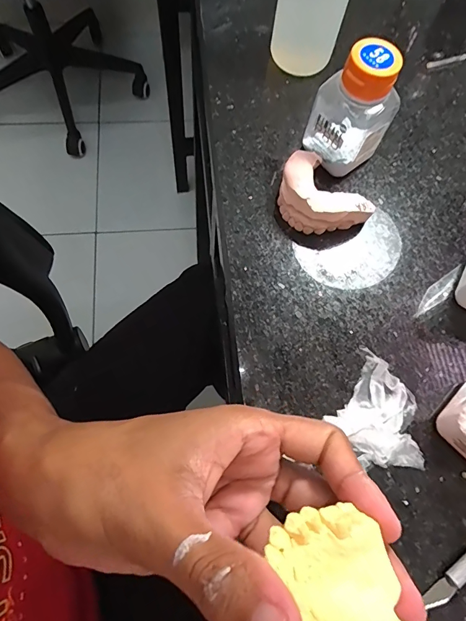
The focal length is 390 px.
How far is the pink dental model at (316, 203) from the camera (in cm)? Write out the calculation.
Opposite edges: (289, 157), (364, 223)
Physical size ≈ 6.4 cm
Apparent size = √((364 − 289)² + (223 − 157)²) = 100 px
Distance = focal length × physical size ÷ apparent size = 390 × 6.4 ÷ 100 = 25.0 cm
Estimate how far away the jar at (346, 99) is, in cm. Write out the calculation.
Opposite edges: (392, 43), (322, 167)
Physical size ≈ 8.9 cm
Apparent size = √((392 − 322)² + (167 − 43)²) = 142 px
Distance = focal length × physical size ÷ apparent size = 390 × 8.9 ÷ 142 = 24.4 cm
